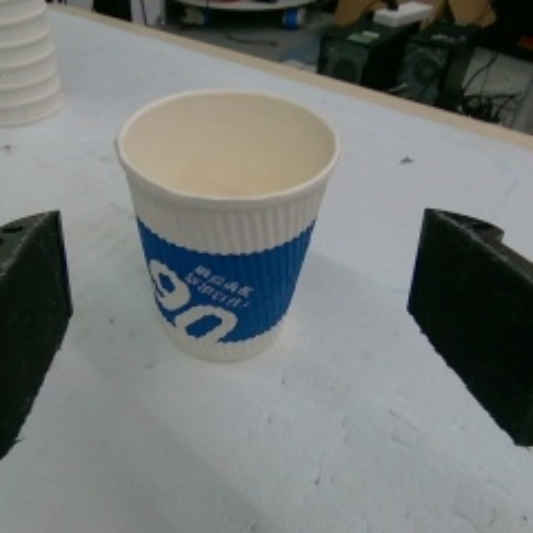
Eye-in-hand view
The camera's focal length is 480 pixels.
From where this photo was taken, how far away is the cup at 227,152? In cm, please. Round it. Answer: 20 cm
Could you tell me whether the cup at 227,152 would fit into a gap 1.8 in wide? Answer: No
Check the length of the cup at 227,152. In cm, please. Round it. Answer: 10 cm
